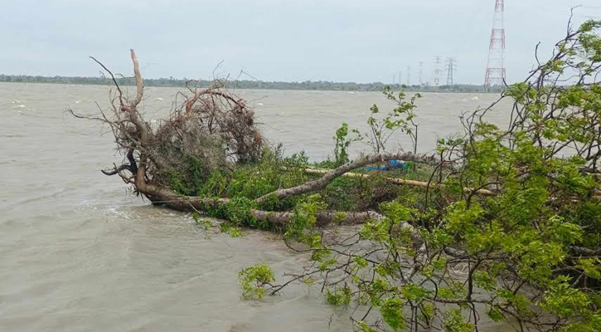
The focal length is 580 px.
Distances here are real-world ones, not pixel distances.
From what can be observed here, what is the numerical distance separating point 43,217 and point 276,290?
5029mm

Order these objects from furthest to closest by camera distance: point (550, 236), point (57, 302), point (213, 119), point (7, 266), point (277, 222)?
point (213, 119) → point (277, 222) → point (7, 266) → point (57, 302) → point (550, 236)

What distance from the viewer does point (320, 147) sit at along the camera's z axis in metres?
18.6

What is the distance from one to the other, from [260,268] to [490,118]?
28.9 metres

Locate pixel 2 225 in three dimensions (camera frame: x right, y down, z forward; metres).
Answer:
(-4.38, 0.87, 8.48)

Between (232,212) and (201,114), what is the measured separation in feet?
8.29

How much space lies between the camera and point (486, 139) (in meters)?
3.64

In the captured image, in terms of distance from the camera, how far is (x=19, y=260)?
22.4 ft

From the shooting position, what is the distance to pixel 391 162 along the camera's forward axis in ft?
29.5

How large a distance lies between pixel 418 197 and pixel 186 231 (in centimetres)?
332

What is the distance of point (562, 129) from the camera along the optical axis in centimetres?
447

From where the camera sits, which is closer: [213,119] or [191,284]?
[191,284]

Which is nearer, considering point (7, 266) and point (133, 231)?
point (7, 266)

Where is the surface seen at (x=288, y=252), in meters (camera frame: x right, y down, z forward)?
(-0.16, 1.11, 7.38)

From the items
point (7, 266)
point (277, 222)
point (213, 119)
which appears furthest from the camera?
point (213, 119)

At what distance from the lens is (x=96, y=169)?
14.5 metres

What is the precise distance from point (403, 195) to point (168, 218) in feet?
11.9

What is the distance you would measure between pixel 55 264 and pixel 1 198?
14.8 ft

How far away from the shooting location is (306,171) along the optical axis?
9.54 meters

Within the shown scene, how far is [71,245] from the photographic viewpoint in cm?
755

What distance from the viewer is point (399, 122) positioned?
7.15 m

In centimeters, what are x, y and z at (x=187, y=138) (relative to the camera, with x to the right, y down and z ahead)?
(-185, -46, 945)
